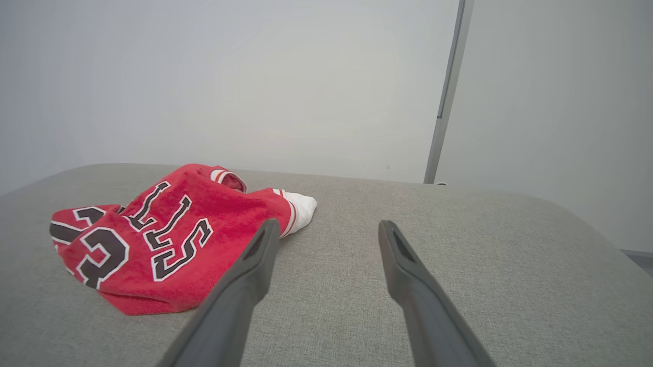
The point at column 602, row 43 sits 20.4 in from the camera.
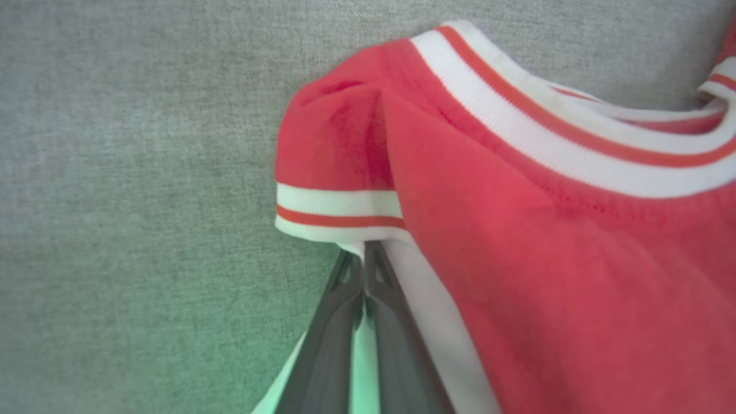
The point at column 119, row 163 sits 3.7 in from the camera.
